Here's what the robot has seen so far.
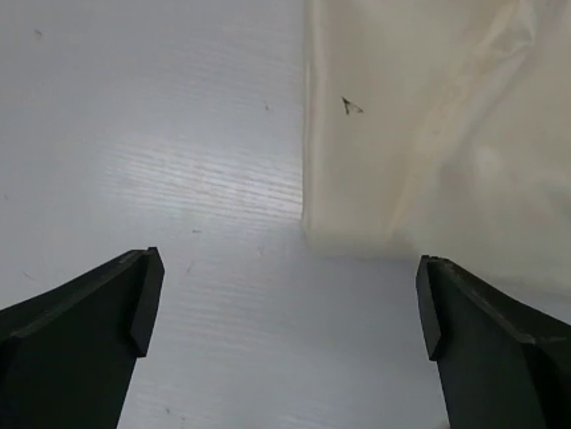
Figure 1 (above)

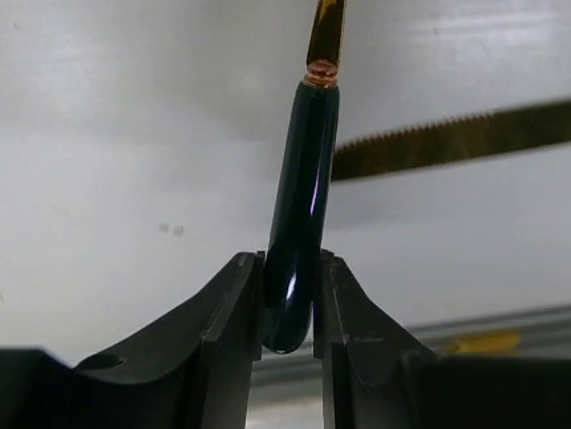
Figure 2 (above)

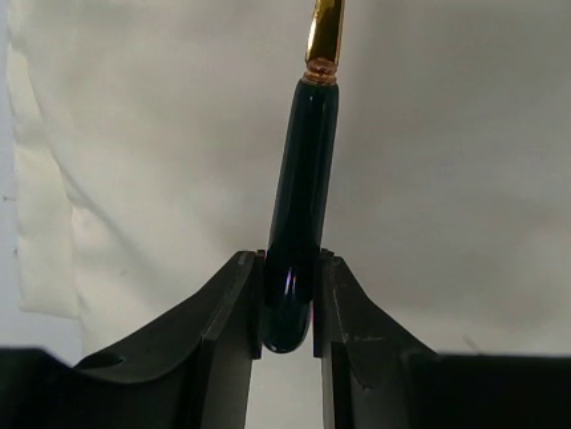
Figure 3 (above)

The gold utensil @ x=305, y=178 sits 13.1 cm from the camera.
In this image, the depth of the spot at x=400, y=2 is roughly 14.1 cm.
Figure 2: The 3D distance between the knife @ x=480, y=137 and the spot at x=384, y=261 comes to 6.6 cm.
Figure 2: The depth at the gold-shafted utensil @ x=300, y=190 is 12.8 cm.
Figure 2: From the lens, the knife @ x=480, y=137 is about 17.7 cm away.
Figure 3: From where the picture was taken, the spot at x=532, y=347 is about 20.3 cm away.
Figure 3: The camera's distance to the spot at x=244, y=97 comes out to 16.1 cm.
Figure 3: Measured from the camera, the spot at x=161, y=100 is 16.4 cm away.
